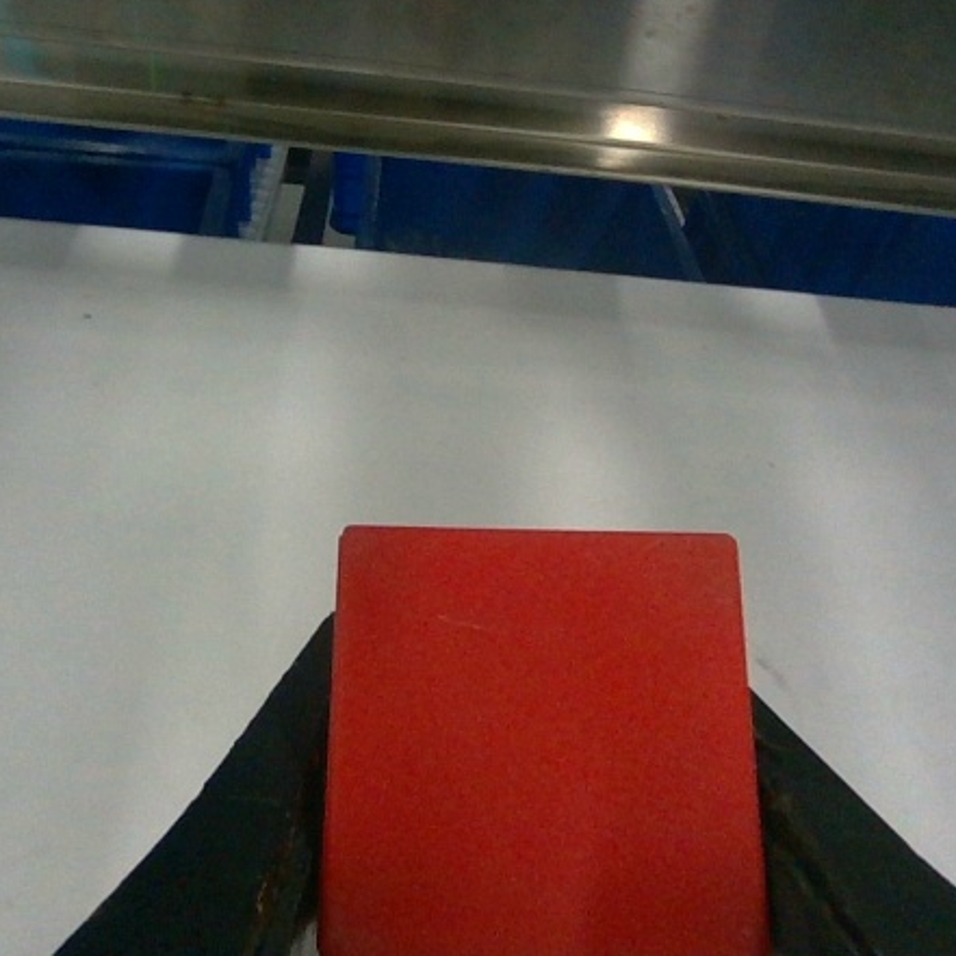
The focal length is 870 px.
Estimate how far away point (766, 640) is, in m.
0.33
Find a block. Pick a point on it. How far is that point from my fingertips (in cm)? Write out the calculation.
Where the fingertips would meet: pixel (506, 651), depth ≈ 10.1 cm
Block: pixel (538, 738), depth ≈ 7.2 cm
Forward = object depth − fingertip depth = 7.2 − 10.1 = -2.9 cm
Right of the fingertips ≈ 0.0 cm
Down from the fingertips ≈ 0.1 cm
Straight-line distance = √(forward² + right² + down²) = √((-2.9)² + 0.0² + 0.1²) = 2.9 cm
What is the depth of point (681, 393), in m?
0.40
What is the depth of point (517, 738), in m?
0.07
